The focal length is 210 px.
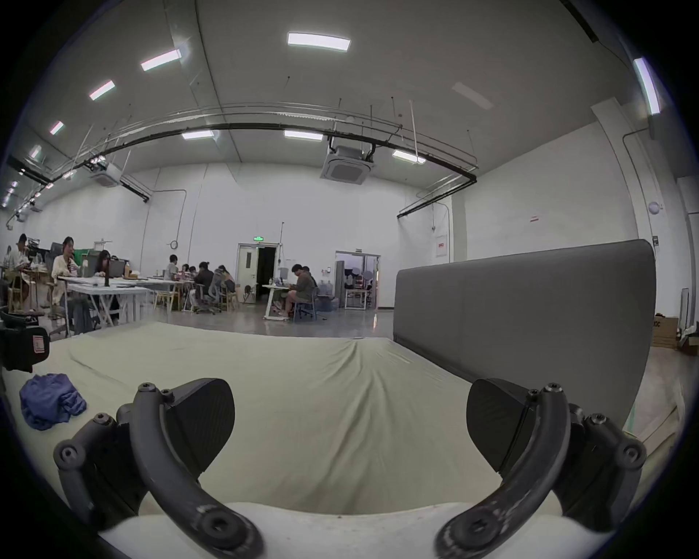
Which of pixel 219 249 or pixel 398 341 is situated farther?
pixel 219 249

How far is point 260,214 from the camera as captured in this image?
6.701 m

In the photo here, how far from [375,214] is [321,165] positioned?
2837 mm

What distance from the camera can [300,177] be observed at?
7060 mm

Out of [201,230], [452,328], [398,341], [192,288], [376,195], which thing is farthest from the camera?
[376,195]

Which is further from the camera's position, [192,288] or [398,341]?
[192,288]

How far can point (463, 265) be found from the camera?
0.825 m

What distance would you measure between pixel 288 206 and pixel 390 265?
14.610 feet

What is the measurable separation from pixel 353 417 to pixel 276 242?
7.041 meters

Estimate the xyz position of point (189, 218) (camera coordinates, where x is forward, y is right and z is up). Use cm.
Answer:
(591.9, -590.0, 226.1)

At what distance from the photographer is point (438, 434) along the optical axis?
402mm

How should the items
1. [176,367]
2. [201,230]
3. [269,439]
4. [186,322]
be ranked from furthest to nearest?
1. [201,230]
2. [186,322]
3. [176,367]
4. [269,439]

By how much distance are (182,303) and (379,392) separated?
5.340 metres

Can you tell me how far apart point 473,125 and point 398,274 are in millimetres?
5691

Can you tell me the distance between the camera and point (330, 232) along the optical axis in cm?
734.1

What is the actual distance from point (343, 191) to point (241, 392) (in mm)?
7861

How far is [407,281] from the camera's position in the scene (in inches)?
52.17

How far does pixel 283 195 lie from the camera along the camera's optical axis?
691.1cm

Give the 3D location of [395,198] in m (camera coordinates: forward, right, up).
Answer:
(7.957, 1.879, 3.311)

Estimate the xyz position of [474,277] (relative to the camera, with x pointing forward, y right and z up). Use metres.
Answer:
(0.749, 0.514, 0.010)

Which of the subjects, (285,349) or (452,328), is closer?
(452,328)

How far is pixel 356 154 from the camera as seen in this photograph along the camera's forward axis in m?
3.681

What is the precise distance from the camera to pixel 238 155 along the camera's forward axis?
592.6 centimetres
